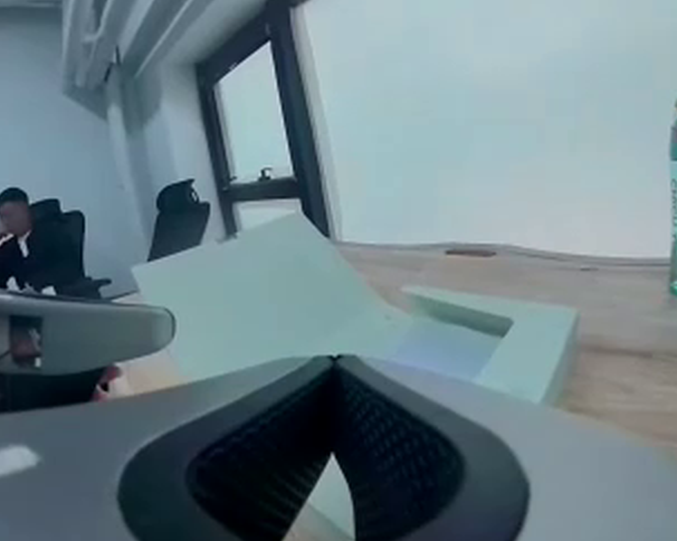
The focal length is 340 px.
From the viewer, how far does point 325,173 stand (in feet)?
4.69

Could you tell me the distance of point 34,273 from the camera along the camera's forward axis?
1.49m

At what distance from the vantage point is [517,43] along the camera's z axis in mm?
715

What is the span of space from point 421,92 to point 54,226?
6.643 feet

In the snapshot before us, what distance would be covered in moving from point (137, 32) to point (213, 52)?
0.51 m

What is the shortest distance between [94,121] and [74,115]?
0.17m

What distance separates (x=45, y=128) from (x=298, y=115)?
2.12 m

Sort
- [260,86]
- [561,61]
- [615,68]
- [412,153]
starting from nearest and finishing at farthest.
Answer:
1. [615,68]
2. [561,61]
3. [412,153]
4. [260,86]

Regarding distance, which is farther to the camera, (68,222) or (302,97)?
(68,222)

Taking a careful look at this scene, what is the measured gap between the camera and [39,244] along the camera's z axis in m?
1.52

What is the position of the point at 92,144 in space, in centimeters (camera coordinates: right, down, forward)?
(-193.5, -88.8, 214.7)

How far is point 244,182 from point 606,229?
1771 mm

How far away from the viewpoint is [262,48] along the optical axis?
138.0 centimetres

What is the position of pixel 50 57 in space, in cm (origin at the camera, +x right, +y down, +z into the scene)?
(-226.1, -149.5, 175.5)

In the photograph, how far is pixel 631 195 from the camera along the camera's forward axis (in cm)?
68.8

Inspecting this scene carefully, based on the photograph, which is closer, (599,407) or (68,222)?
(599,407)

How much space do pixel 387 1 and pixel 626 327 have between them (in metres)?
1.16

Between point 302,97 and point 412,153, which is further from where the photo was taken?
point 302,97

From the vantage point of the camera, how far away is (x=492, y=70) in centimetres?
79.5

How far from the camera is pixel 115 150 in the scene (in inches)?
83.56

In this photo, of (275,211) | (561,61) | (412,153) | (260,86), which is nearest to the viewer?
(561,61)

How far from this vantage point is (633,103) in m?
0.59

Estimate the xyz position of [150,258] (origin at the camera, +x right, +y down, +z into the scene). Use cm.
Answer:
(-96.7, -3.1, 162.8)
